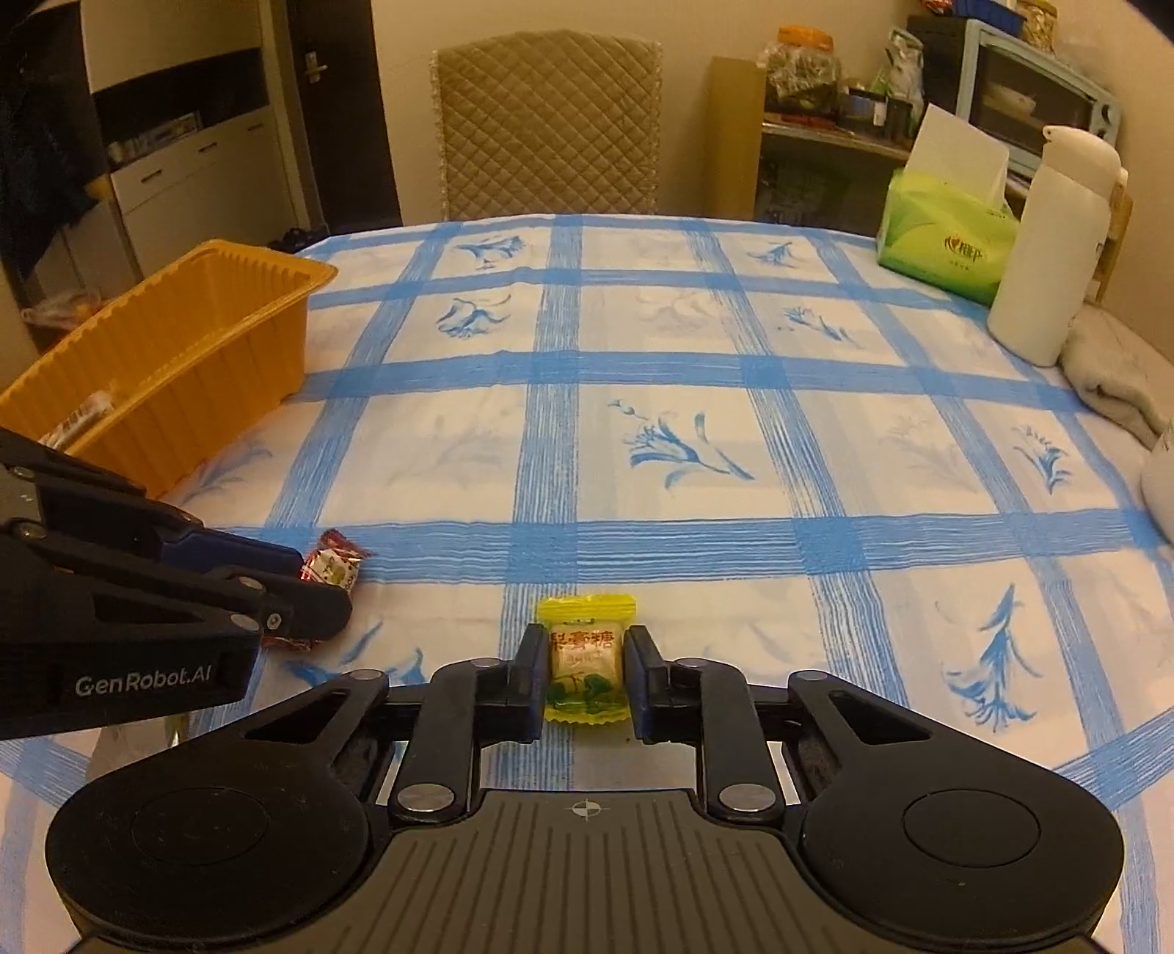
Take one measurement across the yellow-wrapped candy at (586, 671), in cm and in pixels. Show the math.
Actual size: about 3.5 cm
Endpoints: (586, 596), (586, 723)
Apparent size = 723 - 596 = 127 px
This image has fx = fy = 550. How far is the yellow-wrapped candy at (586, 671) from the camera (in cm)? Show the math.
Distance = focal length * actual size / apparent size = 550 * 3.5 / 127 = 15.2 cm
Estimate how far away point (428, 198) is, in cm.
114.4
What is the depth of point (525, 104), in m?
0.818
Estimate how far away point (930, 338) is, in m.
0.311
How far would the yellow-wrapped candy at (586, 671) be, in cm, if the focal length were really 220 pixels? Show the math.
Distance = focal length * actual size / apparent size = 220 * 3.5 / 127 = 6.1 cm
